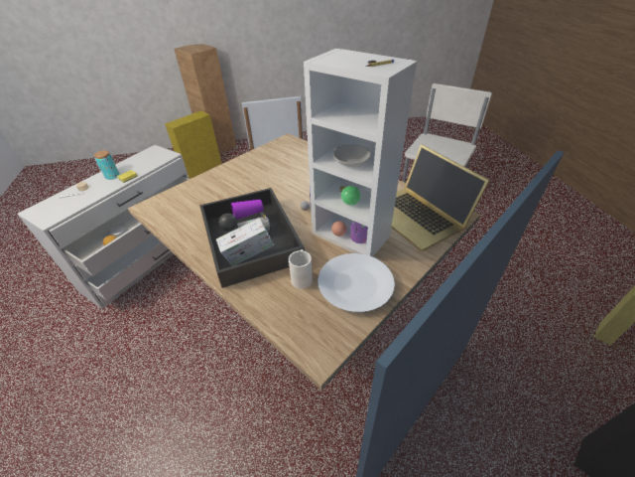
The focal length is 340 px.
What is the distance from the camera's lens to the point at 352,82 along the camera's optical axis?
1043 mm

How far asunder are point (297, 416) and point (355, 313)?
0.886 meters

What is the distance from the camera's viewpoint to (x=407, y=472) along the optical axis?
1.467 m

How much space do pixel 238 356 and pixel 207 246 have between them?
85.4 cm

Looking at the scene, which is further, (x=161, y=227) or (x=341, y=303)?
(x=161, y=227)

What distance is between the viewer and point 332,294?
3.616 feet

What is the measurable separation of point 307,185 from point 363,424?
45.52 inches

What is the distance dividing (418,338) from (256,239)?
65.6 centimetres

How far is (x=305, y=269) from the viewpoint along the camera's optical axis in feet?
3.542

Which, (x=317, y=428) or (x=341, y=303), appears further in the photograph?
(x=317, y=428)

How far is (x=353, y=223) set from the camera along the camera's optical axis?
1.210 metres

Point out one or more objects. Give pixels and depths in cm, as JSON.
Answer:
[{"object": "laptop", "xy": [436, 200], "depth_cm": 140.4}, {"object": "plate", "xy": [355, 282], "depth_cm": 114.4}, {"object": "mug", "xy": [301, 273], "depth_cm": 108.6}, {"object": "cup", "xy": [246, 208], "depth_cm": 132.4}]

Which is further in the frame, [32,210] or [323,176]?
[32,210]

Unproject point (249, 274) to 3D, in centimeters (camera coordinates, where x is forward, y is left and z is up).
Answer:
(115.7, 23.0, -12.3)

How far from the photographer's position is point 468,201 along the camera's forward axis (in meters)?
1.285

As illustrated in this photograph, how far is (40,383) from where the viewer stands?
1.807 meters

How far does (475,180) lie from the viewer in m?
1.248

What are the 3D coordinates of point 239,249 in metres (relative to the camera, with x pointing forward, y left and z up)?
(1.151, 0.262, -0.038)
